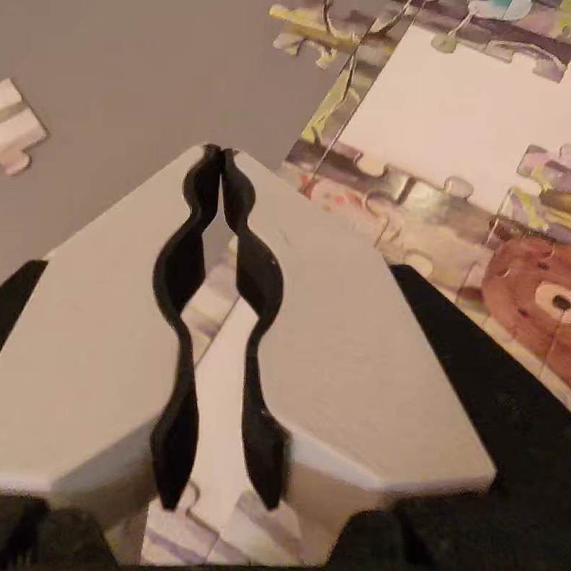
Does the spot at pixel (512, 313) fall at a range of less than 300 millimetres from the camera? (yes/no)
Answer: Yes
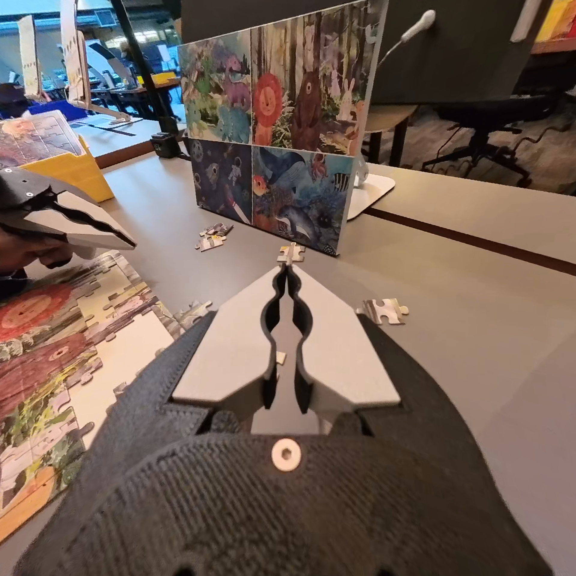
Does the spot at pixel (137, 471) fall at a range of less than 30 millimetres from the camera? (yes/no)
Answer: No
